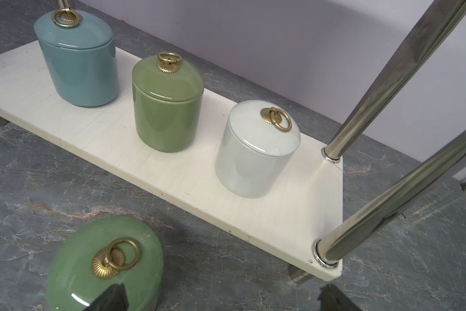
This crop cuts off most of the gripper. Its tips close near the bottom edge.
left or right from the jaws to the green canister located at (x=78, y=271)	left
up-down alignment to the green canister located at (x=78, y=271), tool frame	down by 42 millimeters
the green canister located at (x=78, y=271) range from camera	159 millimeters
